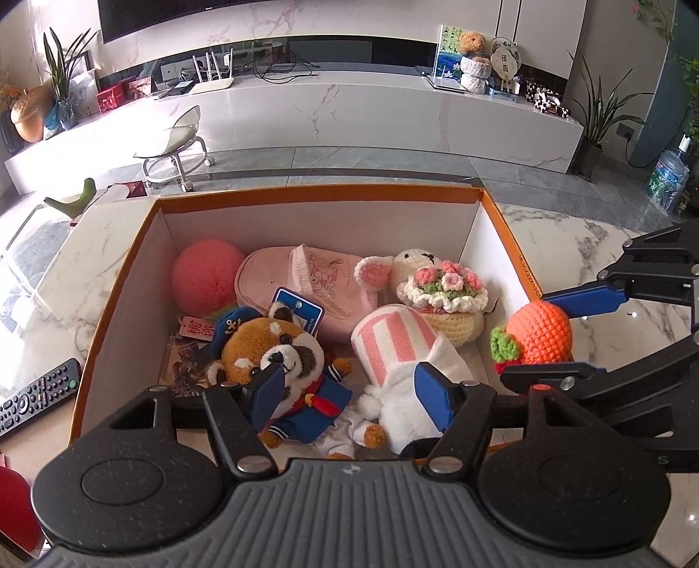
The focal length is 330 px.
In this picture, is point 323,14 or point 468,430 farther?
point 323,14

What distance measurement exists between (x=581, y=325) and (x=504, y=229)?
0.193m

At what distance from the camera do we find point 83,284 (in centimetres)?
32.0

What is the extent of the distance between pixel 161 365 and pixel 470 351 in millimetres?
275

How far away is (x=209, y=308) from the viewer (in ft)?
0.837

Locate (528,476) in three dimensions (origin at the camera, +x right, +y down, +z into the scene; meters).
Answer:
(0.035, 0.037, 0.051)

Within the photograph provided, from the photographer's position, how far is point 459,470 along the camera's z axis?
0.189 feet

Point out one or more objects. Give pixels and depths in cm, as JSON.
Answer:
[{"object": "marble desk", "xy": [612, 245], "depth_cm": 41.5}]

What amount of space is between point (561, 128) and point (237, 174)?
1509mm

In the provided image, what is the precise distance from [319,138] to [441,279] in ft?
4.209

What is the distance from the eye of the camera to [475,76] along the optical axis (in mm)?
1138

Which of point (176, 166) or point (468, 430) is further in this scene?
point (176, 166)

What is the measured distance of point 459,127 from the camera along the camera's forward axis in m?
1.259

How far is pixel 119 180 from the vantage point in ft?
3.972

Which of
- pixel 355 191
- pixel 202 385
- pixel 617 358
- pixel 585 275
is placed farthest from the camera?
pixel 585 275

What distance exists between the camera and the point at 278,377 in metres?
0.127

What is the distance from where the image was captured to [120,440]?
0.188 feet

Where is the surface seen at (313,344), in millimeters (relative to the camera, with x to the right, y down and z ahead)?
(-25, 34, 212)
